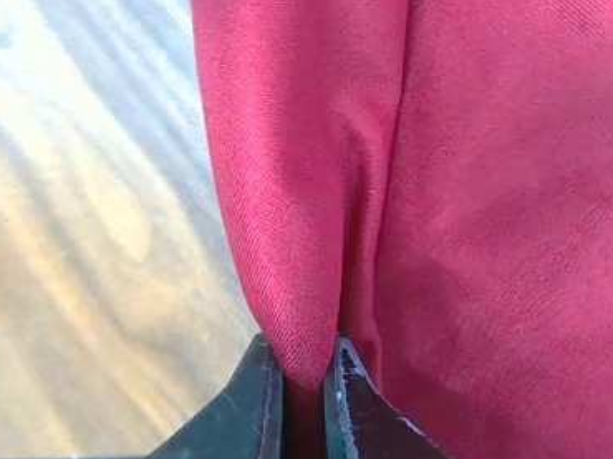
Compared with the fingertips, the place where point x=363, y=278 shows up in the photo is higher.
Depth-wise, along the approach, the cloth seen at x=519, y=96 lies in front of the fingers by 2.5 cm.
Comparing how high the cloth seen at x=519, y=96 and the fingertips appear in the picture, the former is higher.
